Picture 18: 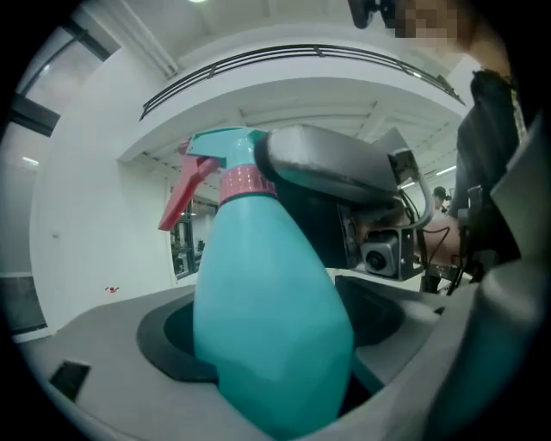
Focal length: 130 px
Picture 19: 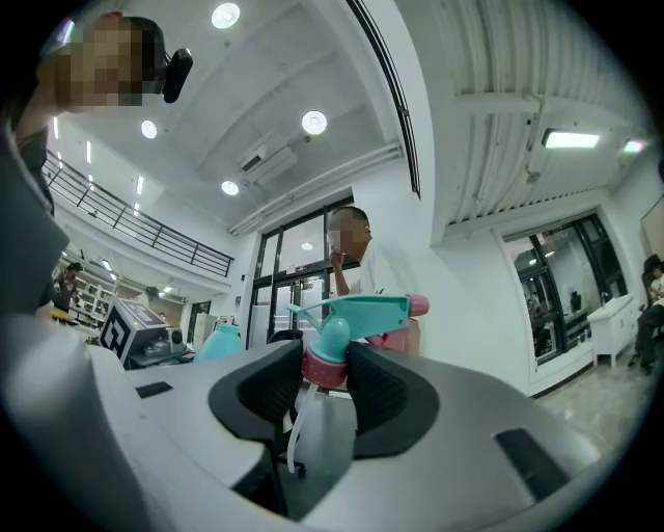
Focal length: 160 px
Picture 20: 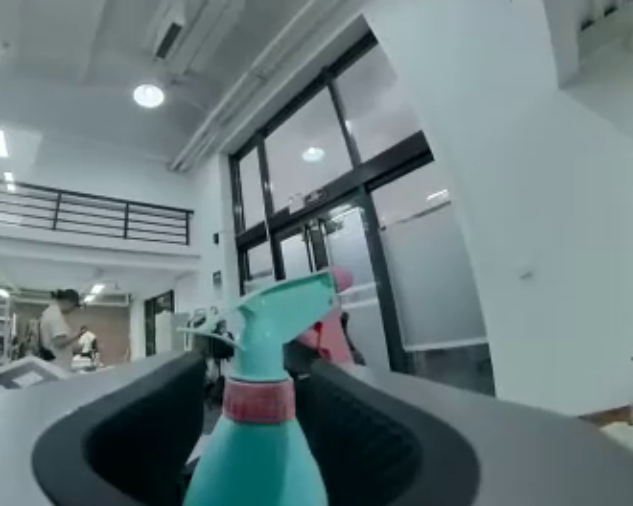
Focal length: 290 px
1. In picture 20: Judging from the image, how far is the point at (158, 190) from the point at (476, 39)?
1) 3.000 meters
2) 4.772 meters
2
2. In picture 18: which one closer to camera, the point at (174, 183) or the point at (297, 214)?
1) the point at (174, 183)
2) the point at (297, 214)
2
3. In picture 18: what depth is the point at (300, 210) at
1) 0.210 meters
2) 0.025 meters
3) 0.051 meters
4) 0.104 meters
4
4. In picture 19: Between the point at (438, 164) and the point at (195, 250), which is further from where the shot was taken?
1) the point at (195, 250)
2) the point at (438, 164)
1
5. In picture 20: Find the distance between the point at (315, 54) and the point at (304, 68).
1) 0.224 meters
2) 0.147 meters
1
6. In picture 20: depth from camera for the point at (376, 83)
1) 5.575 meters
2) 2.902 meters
2
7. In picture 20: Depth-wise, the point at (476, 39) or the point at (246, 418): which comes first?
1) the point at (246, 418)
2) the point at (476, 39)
1
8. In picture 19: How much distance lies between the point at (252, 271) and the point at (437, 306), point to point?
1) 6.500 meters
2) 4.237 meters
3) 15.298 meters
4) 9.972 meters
2
